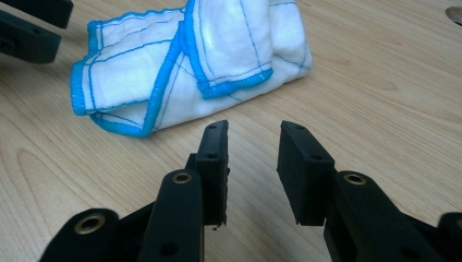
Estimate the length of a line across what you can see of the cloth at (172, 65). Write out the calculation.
Physical size ≈ 15.5 cm
Opposite edges: (71, 90), (304, 33)
Apparent size = sqrt((304 - 71)^2 + (90 - 33)^2) = 240 px
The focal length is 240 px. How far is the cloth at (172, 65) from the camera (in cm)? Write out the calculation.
Distance = focal length * physical size / apparent size = 240 * 15.5 / 240 = 15.5 cm
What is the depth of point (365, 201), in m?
0.062
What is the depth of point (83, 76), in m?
0.145
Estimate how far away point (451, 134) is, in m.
0.168
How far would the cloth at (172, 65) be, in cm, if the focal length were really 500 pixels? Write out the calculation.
Distance = focal length * physical size / apparent size = 500 * 15.5 / 240 = 32.3 cm
